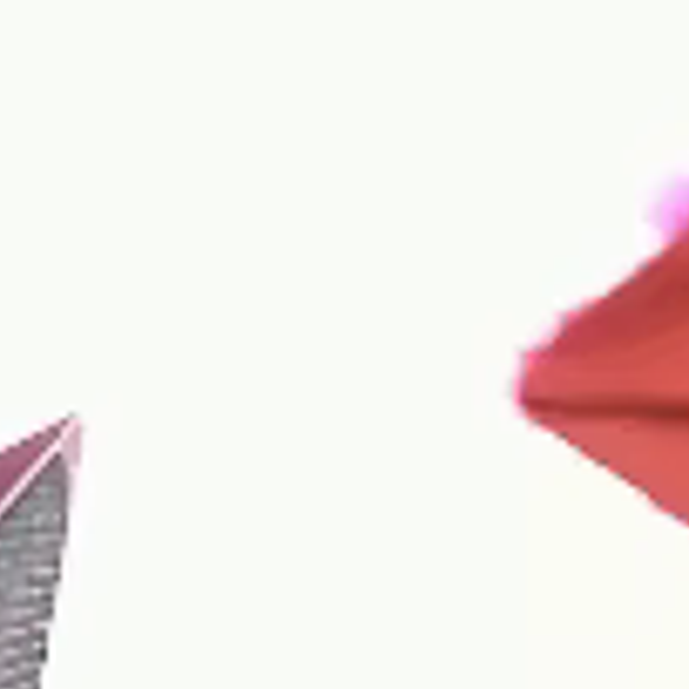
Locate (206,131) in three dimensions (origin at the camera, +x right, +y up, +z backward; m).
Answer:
(-0.036, 0.055, -0.415)

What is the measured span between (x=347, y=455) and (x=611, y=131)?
110 millimetres

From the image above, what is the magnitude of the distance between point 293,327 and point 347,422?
0.029 metres

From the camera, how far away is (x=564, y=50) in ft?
1.358

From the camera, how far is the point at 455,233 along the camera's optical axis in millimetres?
424

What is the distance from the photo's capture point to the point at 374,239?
0.424 metres

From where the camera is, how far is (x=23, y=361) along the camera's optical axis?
42.7 centimetres

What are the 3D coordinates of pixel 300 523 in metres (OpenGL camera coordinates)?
(-0.012, -0.048, -0.438)

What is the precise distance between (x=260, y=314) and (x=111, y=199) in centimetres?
4.9

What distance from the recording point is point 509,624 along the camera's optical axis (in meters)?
0.445

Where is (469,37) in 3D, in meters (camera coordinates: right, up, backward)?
(0.032, 0.079, -0.413)

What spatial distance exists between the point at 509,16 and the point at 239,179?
0.266 ft

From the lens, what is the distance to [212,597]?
0.441 meters

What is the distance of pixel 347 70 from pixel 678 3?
0.087 metres

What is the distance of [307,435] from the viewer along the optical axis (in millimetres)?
435

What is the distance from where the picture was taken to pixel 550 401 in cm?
43.1

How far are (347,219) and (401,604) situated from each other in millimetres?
105

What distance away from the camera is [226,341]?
428mm
